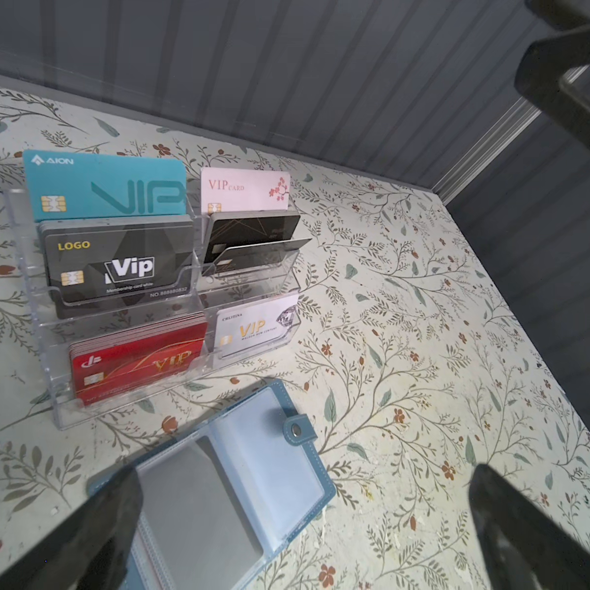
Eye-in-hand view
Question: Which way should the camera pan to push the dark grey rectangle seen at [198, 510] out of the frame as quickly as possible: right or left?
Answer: right

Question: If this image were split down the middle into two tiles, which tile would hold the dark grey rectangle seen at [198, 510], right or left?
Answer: left

